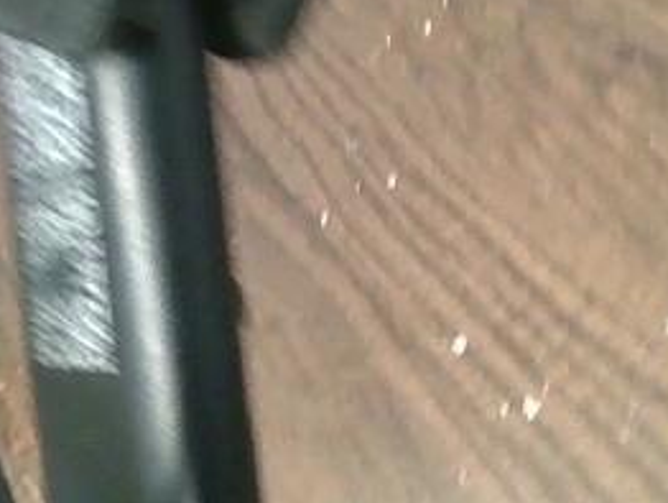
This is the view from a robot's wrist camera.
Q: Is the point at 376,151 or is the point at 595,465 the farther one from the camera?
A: the point at 376,151
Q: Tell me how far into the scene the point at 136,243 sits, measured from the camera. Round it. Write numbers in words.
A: ten centimetres
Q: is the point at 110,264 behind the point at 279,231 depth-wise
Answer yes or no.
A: no
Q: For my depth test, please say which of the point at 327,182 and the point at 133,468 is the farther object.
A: the point at 327,182
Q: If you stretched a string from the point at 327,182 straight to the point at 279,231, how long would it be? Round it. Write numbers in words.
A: three centimetres
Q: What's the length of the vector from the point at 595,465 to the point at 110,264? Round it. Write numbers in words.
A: twenty-three centimetres
